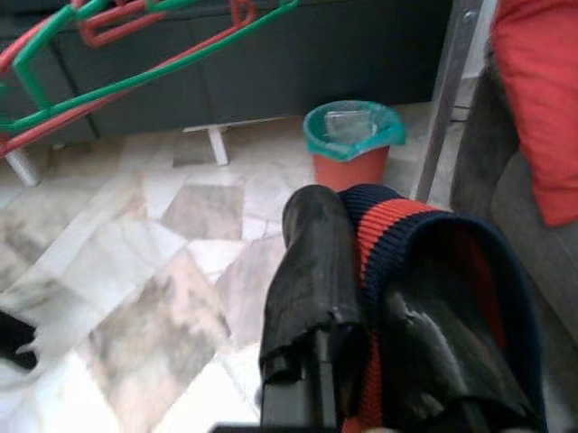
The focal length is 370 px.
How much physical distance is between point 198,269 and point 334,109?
63.0 cm

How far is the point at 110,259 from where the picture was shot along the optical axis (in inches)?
42.77

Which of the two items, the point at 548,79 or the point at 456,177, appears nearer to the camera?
the point at 548,79

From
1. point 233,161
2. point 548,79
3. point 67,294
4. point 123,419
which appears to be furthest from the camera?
point 233,161

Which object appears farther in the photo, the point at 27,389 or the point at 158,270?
the point at 158,270

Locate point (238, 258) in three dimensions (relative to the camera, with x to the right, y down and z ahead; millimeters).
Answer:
(-151, 137, 1050)

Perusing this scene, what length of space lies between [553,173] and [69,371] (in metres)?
1.068

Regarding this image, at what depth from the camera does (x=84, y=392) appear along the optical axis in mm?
815

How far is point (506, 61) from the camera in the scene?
593 mm

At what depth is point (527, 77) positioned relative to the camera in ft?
1.844

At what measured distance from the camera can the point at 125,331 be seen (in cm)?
91.2

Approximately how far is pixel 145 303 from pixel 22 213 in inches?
26.68

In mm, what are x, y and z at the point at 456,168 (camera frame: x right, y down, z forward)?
(422, -110, 927)

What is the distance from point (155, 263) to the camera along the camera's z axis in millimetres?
1061

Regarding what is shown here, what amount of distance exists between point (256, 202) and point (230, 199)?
91mm

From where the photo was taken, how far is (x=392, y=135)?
95.0cm

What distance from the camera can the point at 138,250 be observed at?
1.104m

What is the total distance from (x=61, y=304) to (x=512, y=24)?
1.194m

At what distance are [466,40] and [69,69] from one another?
1.043 metres

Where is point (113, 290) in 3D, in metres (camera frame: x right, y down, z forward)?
(-0.495, 0.220, 1.005)

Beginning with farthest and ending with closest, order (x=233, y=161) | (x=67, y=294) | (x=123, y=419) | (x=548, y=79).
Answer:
(x=233, y=161), (x=67, y=294), (x=123, y=419), (x=548, y=79)

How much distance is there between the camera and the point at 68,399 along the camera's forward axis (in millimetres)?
808

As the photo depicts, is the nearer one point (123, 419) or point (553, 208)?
point (553, 208)
